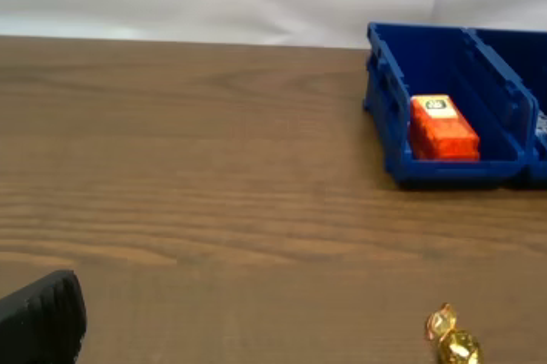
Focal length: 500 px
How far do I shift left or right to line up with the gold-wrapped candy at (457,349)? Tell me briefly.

About 6.9 cm to the right, I think.

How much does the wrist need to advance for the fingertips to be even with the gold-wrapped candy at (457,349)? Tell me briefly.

Around 11.7 cm to go.

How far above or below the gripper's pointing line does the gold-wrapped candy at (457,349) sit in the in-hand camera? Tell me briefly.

15.3 cm down in the wrist view.

